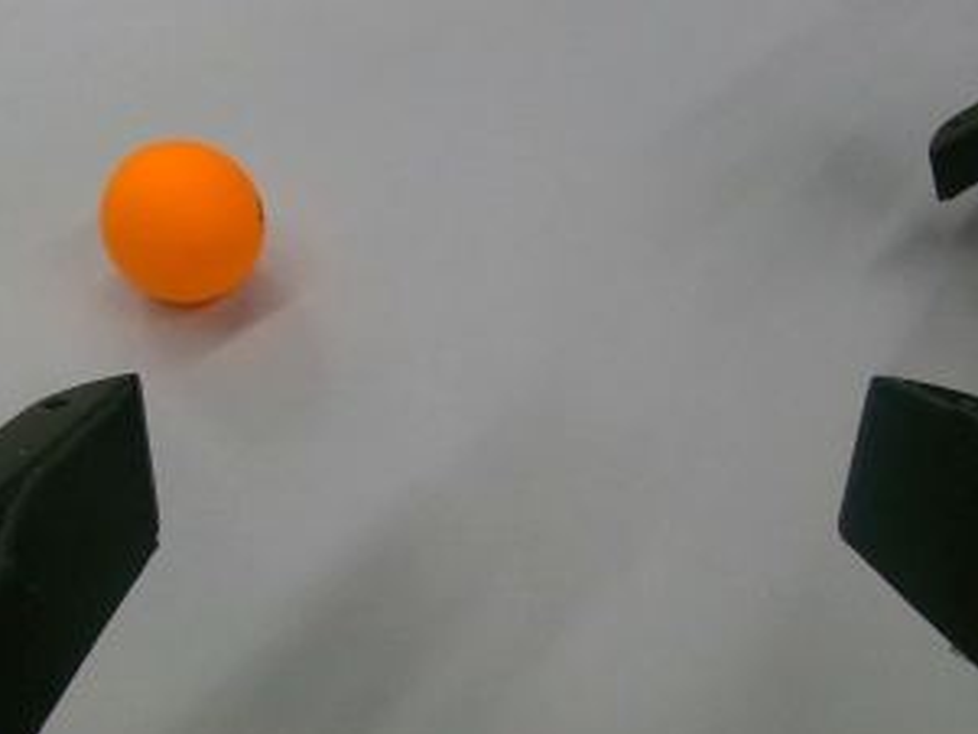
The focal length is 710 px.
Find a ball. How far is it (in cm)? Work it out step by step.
Location: (186, 222)
Edges: (183, 141), (183, 306)
Span in pixels = 306 - 141 = 165 px
Real span ~ 4.0 cm
Depth = focal length * real span / span in pixels = 710 * 4.0 / 165 = 17.2 cm
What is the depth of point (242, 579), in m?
0.152
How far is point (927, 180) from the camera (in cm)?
26.4
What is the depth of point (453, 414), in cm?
18.1
